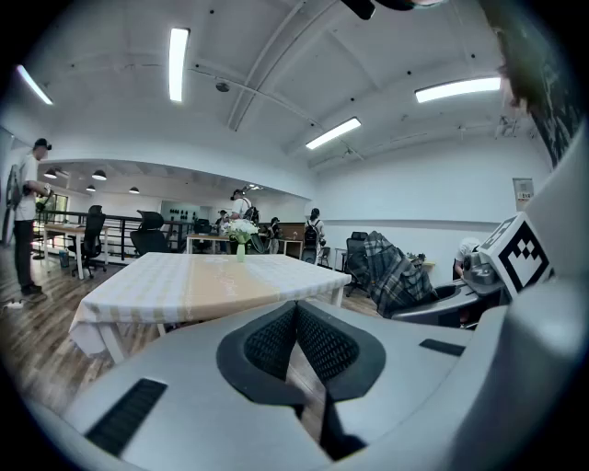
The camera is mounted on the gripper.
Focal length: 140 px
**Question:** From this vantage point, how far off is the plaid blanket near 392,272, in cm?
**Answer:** It's roughly 14.2 cm from the lens.

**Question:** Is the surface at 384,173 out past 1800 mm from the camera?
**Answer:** yes

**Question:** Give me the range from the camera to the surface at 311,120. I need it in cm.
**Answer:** 214.2 cm or so.

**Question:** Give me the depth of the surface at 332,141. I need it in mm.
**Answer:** The depth is 2939 mm.

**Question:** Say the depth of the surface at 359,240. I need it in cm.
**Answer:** Looks like 249.8 cm.

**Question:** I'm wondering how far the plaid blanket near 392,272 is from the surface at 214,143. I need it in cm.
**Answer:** It's about 374.8 cm.

